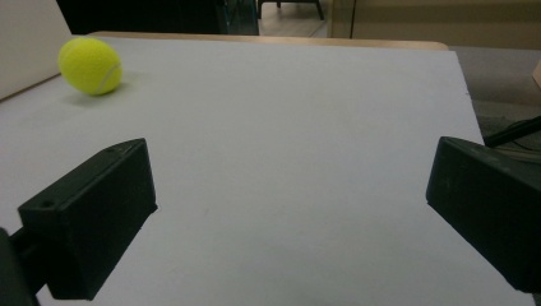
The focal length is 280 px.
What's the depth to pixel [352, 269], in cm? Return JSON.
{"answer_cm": 14.5}
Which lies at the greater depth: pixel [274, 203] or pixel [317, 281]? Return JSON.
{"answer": "pixel [274, 203]"}
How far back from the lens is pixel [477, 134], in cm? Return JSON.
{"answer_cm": 21.6}
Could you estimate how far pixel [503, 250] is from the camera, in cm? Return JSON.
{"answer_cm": 6.7}
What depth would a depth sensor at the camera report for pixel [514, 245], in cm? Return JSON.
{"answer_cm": 6.4}
